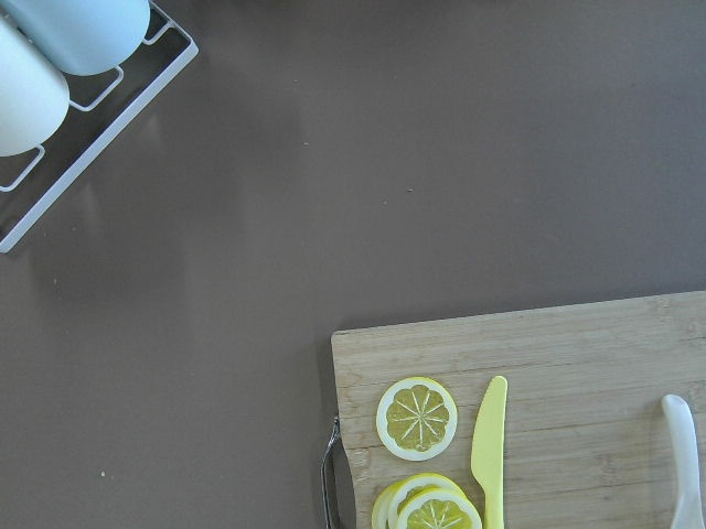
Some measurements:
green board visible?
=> Nope.
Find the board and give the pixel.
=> <573, 365>
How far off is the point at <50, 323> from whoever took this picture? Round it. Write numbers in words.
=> Forty centimetres.
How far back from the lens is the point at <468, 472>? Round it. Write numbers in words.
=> Thirty-seven centimetres.
